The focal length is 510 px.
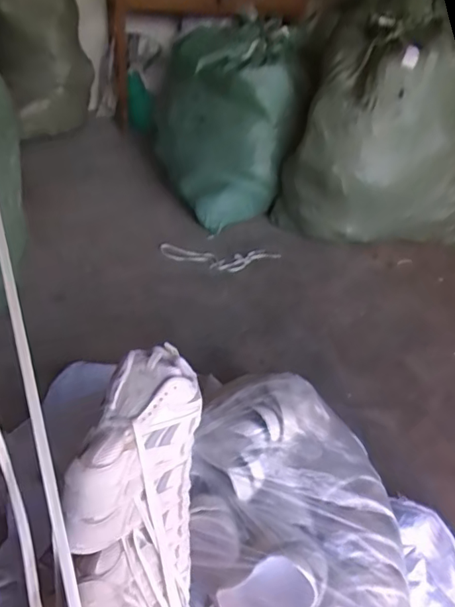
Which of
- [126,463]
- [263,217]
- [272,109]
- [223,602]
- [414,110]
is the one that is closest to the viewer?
[126,463]

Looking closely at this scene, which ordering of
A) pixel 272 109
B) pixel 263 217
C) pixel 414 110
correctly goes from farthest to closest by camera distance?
pixel 263 217, pixel 272 109, pixel 414 110

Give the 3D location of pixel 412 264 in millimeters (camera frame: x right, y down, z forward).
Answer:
(604, -126, 1679)

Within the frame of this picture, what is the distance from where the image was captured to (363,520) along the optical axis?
81.0cm

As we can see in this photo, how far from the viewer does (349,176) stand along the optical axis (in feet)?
4.937

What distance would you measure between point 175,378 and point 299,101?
4.364ft

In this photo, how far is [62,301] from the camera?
1.280 m

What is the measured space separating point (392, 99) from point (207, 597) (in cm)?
126.4

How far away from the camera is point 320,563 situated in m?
0.720

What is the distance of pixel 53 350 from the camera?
50.79 inches

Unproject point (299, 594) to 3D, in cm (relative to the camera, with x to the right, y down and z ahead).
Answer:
(9.9, 40.5, 71.3)

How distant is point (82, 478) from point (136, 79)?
4.955 ft

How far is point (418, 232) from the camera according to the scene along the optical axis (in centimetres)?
164.5

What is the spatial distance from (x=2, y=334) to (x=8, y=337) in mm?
16

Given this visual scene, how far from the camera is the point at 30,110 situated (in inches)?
60.43

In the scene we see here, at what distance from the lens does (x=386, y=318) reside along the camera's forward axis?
4.939 feet

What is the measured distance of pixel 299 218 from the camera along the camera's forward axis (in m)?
1.659

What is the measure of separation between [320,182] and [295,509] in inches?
40.36

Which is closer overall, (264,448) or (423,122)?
(264,448)

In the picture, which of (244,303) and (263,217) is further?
(263,217)

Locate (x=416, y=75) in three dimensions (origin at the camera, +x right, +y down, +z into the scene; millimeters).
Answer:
(497, -597, 1359)

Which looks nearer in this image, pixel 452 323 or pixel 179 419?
pixel 179 419

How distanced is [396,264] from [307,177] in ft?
1.361
